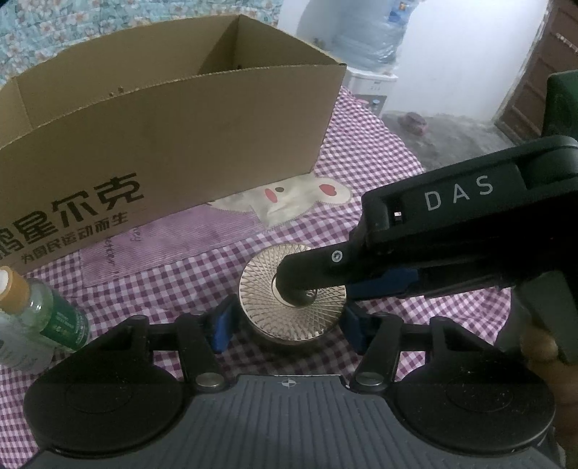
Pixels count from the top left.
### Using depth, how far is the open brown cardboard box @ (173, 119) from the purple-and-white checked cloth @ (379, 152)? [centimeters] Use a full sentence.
The direct distance between the open brown cardboard box @ (173, 119) and the purple-and-white checked cloth @ (379, 152) works out to 23.7 centimeters.

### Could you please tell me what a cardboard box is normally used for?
It is normally used for storing or carrying things.

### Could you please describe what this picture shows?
A black robotic gripper holds a round, ribbed metallic lid over a checked cloth, with an open cardboard box behind it and small glass bottles at the left.

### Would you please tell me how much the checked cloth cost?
I'm sorry, but I can't tell its price from the photo.

